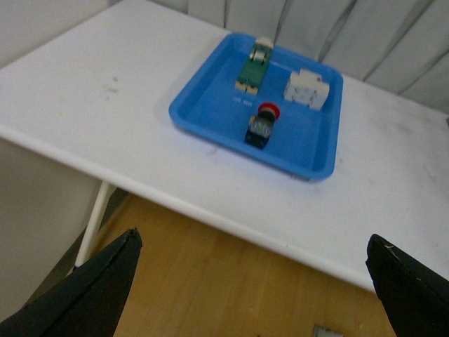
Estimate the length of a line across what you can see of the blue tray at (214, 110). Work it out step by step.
True span ≈ 26.4 cm
Edges: (195, 73), (337, 131)
Span in pixels = sqrt((337 - 195)^2 + (131 - 73)^2) = 153 px
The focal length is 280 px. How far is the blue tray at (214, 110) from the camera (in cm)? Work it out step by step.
Distance from the camera = focal length * true span / span in pixels = 280 * 26.4 / 153 = 48.3 cm
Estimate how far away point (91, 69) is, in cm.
48.1
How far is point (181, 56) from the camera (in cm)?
55.6
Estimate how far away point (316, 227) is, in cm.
38.2
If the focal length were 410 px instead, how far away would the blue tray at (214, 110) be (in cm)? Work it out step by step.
Distance from the camera = focal length * true span / span in pixels = 410 * 26.4 / 153 = 70.7 cm
